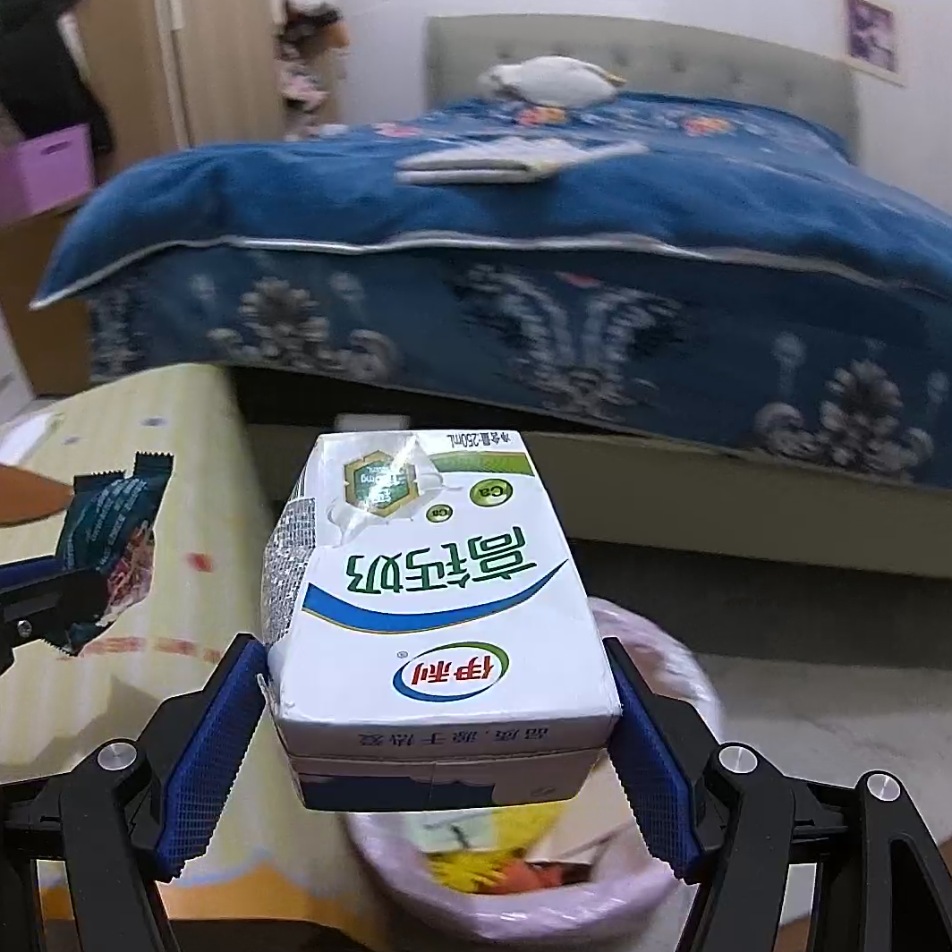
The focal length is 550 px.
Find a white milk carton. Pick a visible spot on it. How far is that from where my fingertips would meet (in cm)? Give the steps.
Where the fingertips would meet: pixel (432, 659), depth ≈ 12.9 cm
White milk carton: pixel (437, 664), depth ≈ 10.2 cm
Forward = object depth - fingertip depth = 10.2 - 12.9 = -2.7 cm
Right of the fingertips ≈ 0.1 cm
Down from the fingertips ≈ -0.7 cm
Straight-line distance = sqrt(forward^2 + right^2 + down^2) = sqrt((-2.7)^2 + 0.1^2 + (-0.7)^2) = 2.8 cm
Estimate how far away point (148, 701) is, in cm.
22.1
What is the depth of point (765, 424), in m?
0.463
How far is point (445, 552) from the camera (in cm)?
12.9
